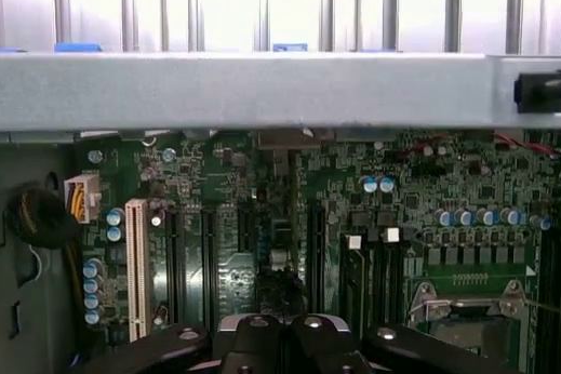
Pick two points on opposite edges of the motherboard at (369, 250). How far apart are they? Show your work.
Real size ≈ 27.8 cm
Opposite edges: (83, 244), (550, 254)
Apparent size = √((550 − 83)² + (254 − 244)²) = 467 px
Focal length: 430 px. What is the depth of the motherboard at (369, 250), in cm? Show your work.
Depth = focal length × real size ÷ apparent size = 430 × 27.8 ÷ 467 = 25.6 cm
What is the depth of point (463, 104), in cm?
9.5
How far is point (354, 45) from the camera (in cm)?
26.2
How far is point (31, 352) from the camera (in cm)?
20.1
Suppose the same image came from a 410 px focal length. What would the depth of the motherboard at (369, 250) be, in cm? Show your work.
Depth = focal length × real size ÷ apparent size = 410 × 27.8 ÷ 467 = 24.4 cm
